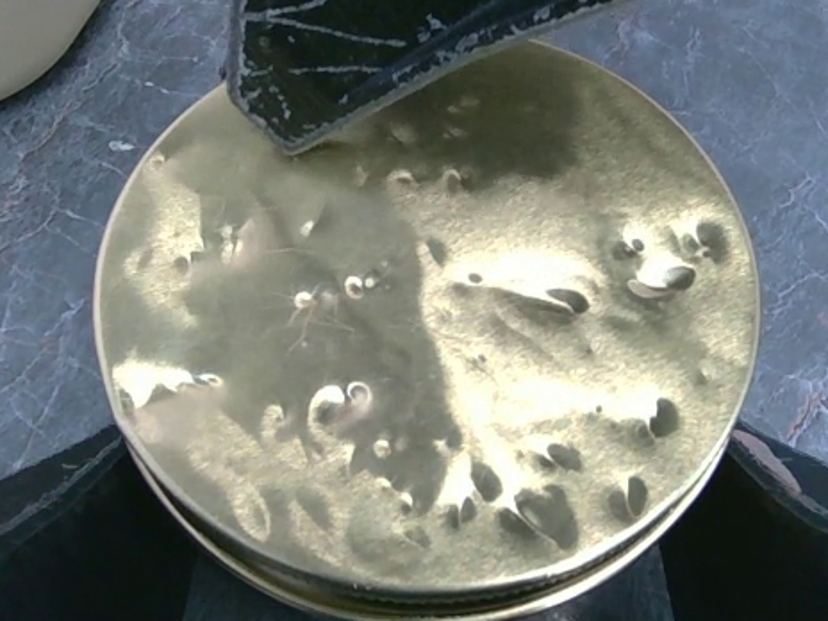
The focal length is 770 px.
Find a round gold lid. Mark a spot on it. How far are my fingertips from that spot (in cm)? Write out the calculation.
Where the fingertips would meet: pixel (430, 397), depth ≈ 14.9 cm
Round gold lid: pixel (430, 311), depth ≈ 8.9 cm
Forward = object depth − fingertip depth = 8.9 − 14.9 = -6.0 cm
Right of the fingertips ≈ 0.1 cm
Down from the fingertips ≈ -1.7 cm
Total distance = √(forward² + right² + down²) = √((-6.0)² + 0.1² + (-1.7)²) = 6.2 cm
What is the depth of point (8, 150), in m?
0.181
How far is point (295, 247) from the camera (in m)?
0.094
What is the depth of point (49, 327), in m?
0.160
